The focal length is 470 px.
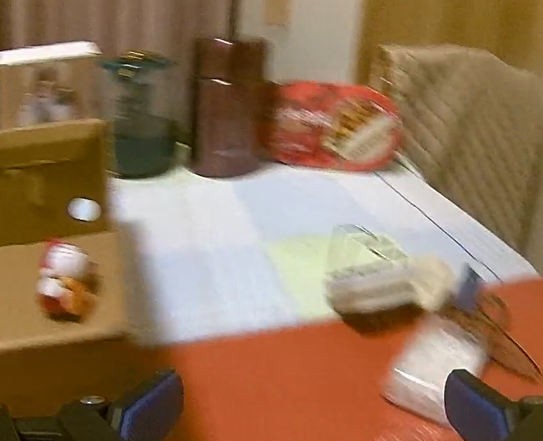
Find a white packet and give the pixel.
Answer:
(430, 366)

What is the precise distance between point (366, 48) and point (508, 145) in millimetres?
368

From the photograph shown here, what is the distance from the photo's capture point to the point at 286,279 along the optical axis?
1.481ft

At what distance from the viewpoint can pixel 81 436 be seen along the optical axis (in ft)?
0.26

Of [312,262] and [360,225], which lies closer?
[312,262]

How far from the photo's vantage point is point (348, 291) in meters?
0.37

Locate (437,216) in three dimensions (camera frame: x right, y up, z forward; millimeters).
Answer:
(216, 7, 593)

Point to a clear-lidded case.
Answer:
(369, 276)

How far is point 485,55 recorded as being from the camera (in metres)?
0.81

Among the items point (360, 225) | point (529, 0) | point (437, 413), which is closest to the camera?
point (437, 413)

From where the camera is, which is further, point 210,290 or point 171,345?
point 210,290

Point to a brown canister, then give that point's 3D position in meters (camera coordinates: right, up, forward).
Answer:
(224, 108), at (-0.064, 0.150, 0.624)

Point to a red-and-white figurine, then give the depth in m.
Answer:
[68, 282], 0.370 m

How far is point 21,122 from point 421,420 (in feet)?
1.81

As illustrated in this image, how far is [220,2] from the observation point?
142.6 cm

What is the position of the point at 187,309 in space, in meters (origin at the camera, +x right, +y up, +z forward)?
(-0.073, -0.076, 0.400)

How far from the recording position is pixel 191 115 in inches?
25.62

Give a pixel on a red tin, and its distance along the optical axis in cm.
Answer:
(334, 123), 69.4 cm

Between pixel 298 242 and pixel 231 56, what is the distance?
10.56 inches

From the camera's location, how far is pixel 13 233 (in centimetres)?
46.4

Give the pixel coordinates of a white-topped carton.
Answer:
(42, 86)

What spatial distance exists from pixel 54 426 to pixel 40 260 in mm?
410

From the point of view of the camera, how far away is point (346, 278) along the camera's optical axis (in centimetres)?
37.0
